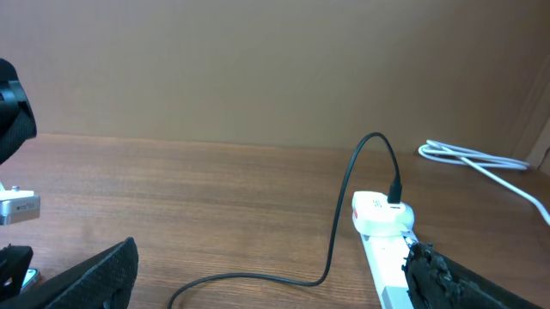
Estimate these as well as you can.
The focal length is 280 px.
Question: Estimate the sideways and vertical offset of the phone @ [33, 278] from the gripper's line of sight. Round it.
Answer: 25cm to the left and 17cm down

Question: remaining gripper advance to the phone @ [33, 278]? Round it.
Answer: 14cm

